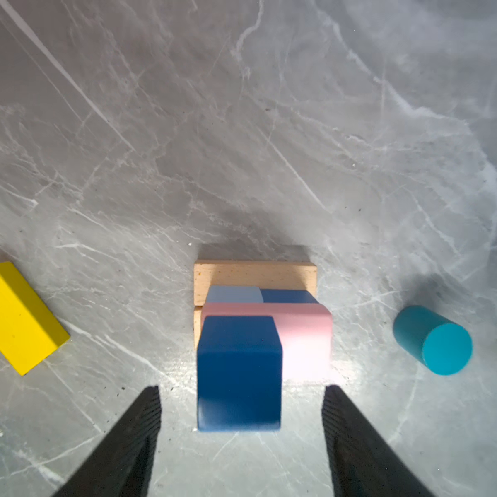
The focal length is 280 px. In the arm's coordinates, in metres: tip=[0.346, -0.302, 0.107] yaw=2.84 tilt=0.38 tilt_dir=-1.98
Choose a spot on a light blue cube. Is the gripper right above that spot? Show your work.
Light blue cube: pixel (233, 294)
Spot straight below the gripper: (239, 399)
Gap right in the image ≈ -0.001 m
Gap up in the image ≈ 0.020 m
Image right, in the arm's axes = (cos(yaw), sin(yaw)) = (cos(2.84), sin(2.84)) = (-0.955, 0.297)
Image up, in the arm's axes = (-sin(yaw), cos(yaw)) = (-0.297, -0.955)
Move = gap right · image right + gap up · image up = -0.001 · (-0.955, 0.297) + 0.020 · (-0.297, -0.955) = (-0.005, -0.019) m
Goal = tip + move = (0.346, -0.302) + (-0.005, -0.019) = (0.341, -0.321) m
Length of the move = √((-0.005)² + (-0.019)²) = 0.01965 m
Lined up (within 0.02 m)? 0.01965 < 0.02, so yes
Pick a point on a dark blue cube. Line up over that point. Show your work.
Dark blue cube: pixel (238, 370)
Spot straight below the gripper: (239, 399)
Gap right in the image ≈ 0.000 m
Gap up in the image ≈ 0.010 m
Image right, in the arm's axes = (cos(yaw), sin(yaw)) = (cos(2.84), sin(2.84)) = (-0.955, 0.297)
Image up, in the arm's axes = (-sin(yaw), cos(yaw)) = (-0.297, -0.955)
Move = gap right · image right + gap up · image up = 0.000 · (-0.955, 0.297) + 0.010 · (-0.297, -0.955) = (-0.003, -0.010) m
Goal = tip + move = (0.346, -0.302) + (-0.003, -0.010) = (0.343, -0.312) m
Length of the move = √((-0.003)² + (-0.010)²) = 0.010 m
Lined up already (within 0.02 m)? 0.010 < 0.02, so yes
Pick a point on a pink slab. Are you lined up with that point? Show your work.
Pink slab: pixel (306, 336)
Spot straight below the gripper: (239, 399)
Gap right in the image ≈ 0.032 m
Gap up in the image ≈ 0.009 m
Image right, in the arm's axes = (cos(yaw), sin(yaw)) = (cos(2.84), sin(2.84)) = (-0.955, 0.297)
Image up, in the arm's axes = (-sin(yaw), cos(yaw)) = (-0.297, -0.955)
Move = gap right · image right + gap up · image up = 0.032 · (-0.955, 0.297) + 0.009 · (-0.297, -0.955) = (-0.033, 0.001) m
Goal = tip + move = (0.346, -0.302) + (-0.033, 0.001) = (0.313, -0.301) m
Length of the move = √((-0.033)² + 0.001²) = 0.033 m
Lined up (within 0.02 m)? 0.033 ≥ 0.02, so no
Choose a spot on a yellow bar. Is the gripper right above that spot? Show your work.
Yellow bar: pixel (11, 317)
Spot straight below the gripper: (239, 399)
Gap right in the image ≈ -0.134 m
Gap up in the image ≈ 0.003 m
Image right, in the arm's axes = (cos(yaw), sin(yaw)) = (cos(2.84), sin(2.84)) = (-0.955, 0.297)
Image up, in the arm's axes = (-sin(yaw), cos(yaw)) = (-0.297, -0.955)
Move = gap right · image right + gap up · image up = -0.134 · (-0.955, 0.297) + 0.003 · (-0.297, -0.955) = (0.127, -0.043) m
Goal = tip + move = (0.346, -0.302) + (0.127, -0.043) = (0.473, -0.345) m
Length of the move = √(0.127² + (-0.043)²) = 0.134 m
Lined up (within 0.02 m)? 0.134 ≥ 0.02, so no
